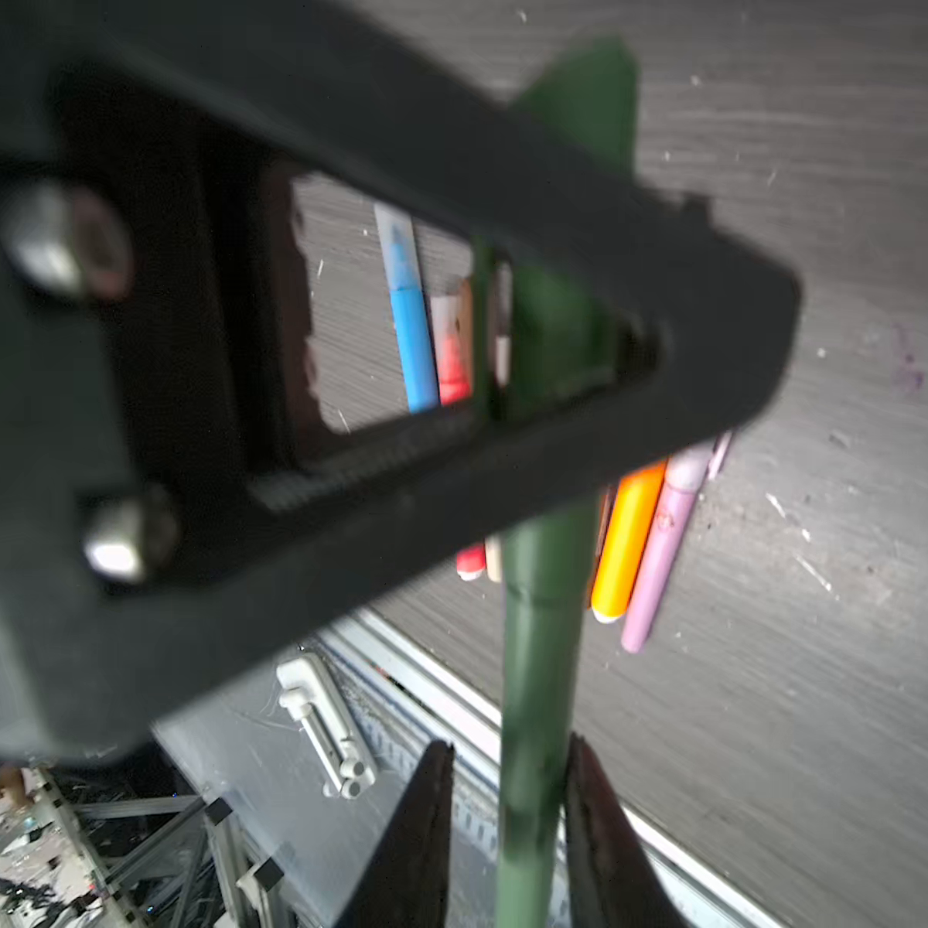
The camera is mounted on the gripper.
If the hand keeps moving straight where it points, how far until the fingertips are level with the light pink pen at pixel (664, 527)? That'd be 10.5cm.
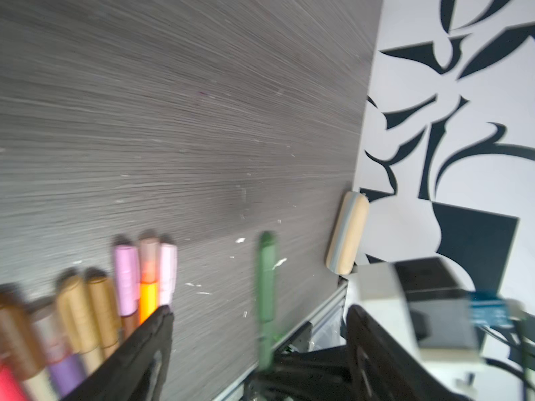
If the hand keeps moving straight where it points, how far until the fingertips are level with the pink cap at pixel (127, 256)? That'd be 8.3cm.
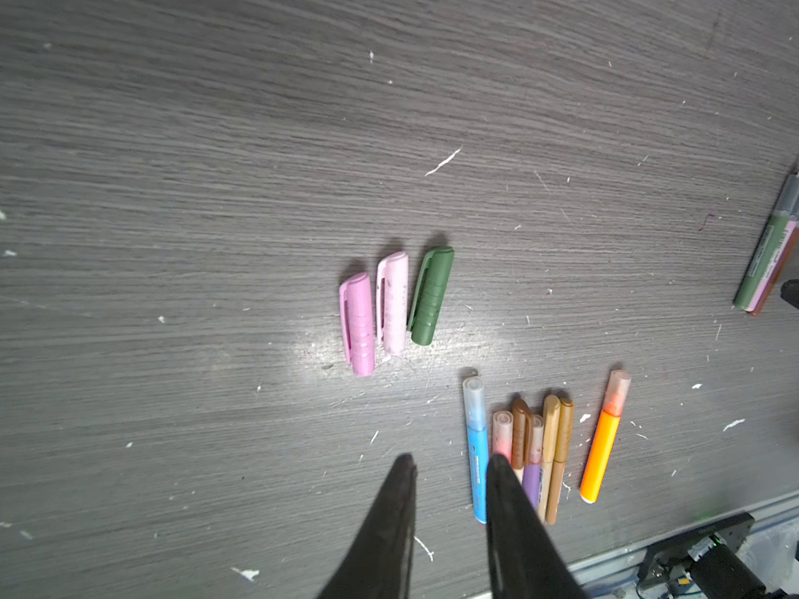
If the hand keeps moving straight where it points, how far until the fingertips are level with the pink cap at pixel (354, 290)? That'd be 10.1cm.
